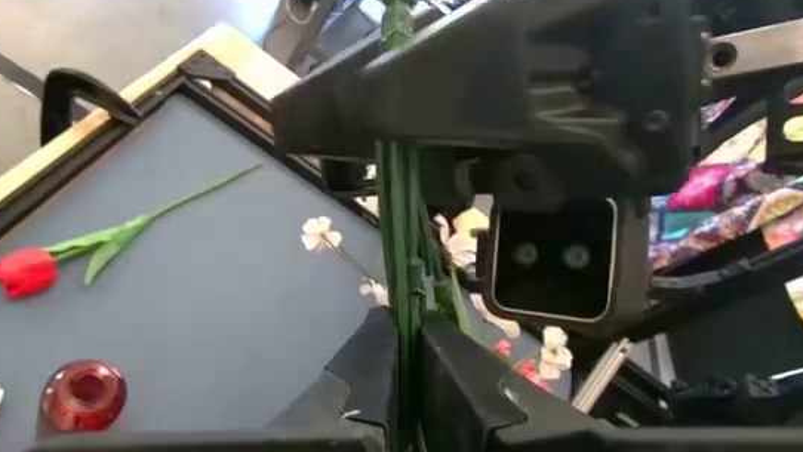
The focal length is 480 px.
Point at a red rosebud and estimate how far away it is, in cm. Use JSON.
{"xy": [25, 267], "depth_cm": 41.7}
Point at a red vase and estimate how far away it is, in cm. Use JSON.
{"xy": [85, 389], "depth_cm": 30.8}
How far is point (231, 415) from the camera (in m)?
0.47
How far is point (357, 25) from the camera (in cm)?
243.6
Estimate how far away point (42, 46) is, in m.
1.56
